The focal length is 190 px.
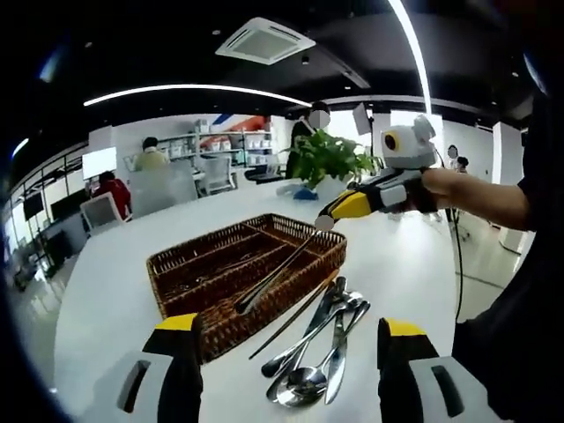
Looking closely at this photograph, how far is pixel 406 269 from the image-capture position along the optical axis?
0.332 meters

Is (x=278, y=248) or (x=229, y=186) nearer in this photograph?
(x=278, y=248)

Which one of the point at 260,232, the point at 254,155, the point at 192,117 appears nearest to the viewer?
the point at 260,232

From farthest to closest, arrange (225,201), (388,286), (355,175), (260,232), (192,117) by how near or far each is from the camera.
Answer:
(192,117) → (225,201) → (355,175) → (260,232) → (388,286)

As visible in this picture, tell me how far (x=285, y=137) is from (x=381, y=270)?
5762 millimetres

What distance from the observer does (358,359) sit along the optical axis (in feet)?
0.567

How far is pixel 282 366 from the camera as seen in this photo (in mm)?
171

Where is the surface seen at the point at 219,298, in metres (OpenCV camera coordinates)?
(-0.114, 0.110, 0.263)

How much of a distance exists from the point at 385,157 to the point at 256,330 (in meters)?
0.308

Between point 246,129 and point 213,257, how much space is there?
5.078m

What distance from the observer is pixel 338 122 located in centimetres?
424.4

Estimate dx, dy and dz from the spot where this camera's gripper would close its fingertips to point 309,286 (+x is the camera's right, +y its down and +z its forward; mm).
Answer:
(31, 44, 165)

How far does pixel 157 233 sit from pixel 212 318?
488 mm

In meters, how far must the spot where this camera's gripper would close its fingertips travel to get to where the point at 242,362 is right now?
0.133

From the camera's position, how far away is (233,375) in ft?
0.509

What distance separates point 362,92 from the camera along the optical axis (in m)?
3.376

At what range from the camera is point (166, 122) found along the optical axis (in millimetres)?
3199

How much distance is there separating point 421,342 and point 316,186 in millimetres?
778

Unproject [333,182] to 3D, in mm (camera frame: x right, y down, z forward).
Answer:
(172, -190, 750)

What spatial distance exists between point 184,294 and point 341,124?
200.88 inches

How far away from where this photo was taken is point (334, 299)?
274 millimetres

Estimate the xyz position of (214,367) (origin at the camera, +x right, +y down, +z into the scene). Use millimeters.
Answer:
(-93, 166, 161)

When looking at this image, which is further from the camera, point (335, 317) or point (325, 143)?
point (325, 143)

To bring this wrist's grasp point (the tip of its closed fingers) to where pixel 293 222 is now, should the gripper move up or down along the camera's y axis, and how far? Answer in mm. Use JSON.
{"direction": "up", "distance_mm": 65}

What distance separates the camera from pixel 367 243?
444mm

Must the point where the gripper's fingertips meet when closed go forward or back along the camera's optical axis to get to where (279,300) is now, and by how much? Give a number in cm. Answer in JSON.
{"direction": "forward", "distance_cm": 11.6}

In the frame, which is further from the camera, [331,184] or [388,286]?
[331,184]
